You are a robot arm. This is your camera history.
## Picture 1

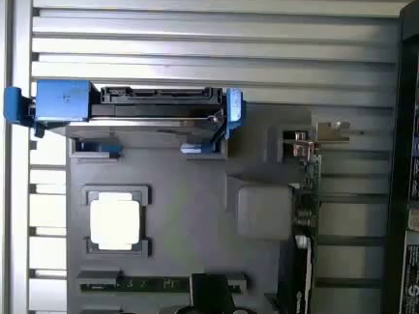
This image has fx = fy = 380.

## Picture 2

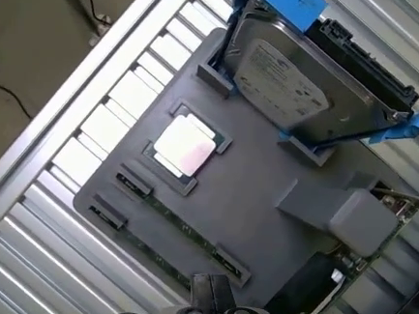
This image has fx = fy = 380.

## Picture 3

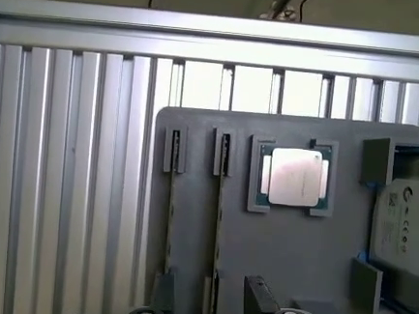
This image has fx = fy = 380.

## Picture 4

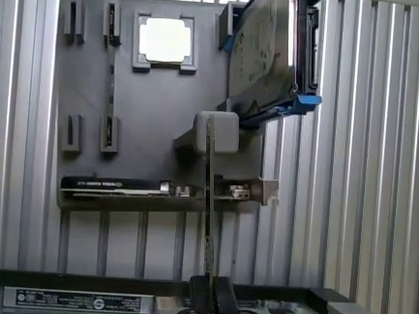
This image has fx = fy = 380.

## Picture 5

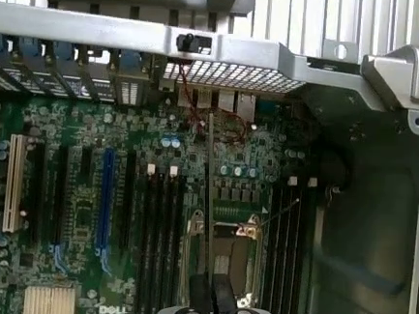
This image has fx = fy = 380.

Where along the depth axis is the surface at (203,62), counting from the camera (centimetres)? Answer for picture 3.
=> 30.3cm
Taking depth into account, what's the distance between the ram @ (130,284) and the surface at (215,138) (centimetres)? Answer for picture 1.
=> 15.3cm
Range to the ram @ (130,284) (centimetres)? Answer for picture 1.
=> 32.1cm
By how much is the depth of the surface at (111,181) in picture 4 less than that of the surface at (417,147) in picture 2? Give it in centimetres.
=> 4.7cm
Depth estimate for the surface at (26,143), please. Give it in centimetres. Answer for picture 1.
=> 33.6cm
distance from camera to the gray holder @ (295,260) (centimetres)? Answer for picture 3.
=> 29.8cm
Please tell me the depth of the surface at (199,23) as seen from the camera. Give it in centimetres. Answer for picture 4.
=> 40.0cm
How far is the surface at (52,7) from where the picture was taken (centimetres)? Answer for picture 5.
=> 36.0cm
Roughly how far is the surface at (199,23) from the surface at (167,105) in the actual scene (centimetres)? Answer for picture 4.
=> 9.2cm
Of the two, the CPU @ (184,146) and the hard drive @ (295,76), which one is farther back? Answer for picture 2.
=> The CPU
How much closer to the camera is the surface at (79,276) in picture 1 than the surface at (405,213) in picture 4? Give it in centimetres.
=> 12.7cm
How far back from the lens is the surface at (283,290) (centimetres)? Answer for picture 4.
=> 39.4cm
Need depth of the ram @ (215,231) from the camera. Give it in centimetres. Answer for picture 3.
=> 29.0cm
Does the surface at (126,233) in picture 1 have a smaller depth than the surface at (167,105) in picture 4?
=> Yes
